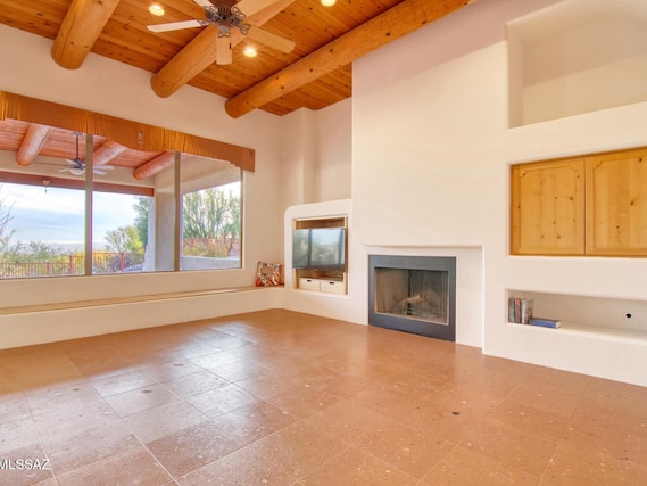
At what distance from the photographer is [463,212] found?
3.69 meters

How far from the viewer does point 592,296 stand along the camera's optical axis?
3165 millimetres

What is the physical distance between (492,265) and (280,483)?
2.83m

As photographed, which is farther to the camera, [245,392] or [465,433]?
[245,392]

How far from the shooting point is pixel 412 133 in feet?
13.5

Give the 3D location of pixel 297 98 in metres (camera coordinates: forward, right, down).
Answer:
(5.94, -0.46, -2.50)

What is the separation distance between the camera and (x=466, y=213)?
3.66 metres

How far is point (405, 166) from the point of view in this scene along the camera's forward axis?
4.16m

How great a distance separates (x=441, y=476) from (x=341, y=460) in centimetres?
49

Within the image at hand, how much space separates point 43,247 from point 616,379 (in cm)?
620

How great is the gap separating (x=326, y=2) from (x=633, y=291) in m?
3.79

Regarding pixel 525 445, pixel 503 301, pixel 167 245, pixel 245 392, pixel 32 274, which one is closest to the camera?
pixel 525 445

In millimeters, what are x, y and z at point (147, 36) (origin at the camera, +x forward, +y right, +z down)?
(4145, -2152, -2510)

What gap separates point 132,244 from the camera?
5031 millimetres

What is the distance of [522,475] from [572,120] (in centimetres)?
292

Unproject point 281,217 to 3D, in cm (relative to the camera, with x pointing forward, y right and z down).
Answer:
(672, -83, -49)

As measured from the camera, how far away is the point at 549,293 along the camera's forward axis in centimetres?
341

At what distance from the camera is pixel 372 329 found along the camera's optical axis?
4584 millimetres

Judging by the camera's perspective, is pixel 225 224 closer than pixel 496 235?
No

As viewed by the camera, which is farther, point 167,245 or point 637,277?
point 167,245

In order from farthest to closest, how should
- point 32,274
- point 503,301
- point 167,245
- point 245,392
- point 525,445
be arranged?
point 167,245 > point 32,274 > point 503,301 > point 245,392 > point 525,445

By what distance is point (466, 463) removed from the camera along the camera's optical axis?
1.79m

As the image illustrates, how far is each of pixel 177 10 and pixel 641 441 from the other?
527 centimetres
